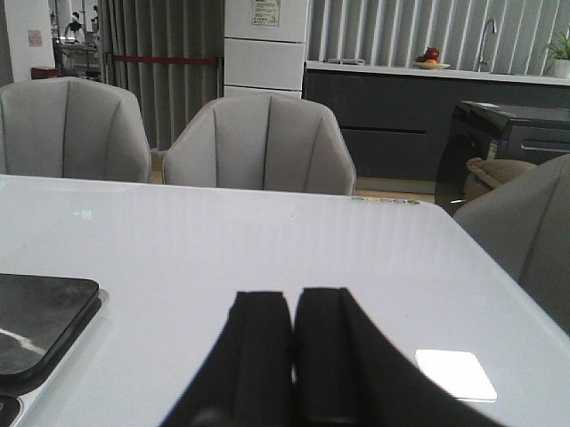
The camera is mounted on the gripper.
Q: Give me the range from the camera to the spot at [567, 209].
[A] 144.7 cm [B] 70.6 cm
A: [B]
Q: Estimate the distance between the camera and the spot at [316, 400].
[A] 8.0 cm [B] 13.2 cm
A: [A]
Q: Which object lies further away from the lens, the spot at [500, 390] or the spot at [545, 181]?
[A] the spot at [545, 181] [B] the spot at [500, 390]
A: [A]
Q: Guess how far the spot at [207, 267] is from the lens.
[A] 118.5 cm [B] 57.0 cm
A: [B]
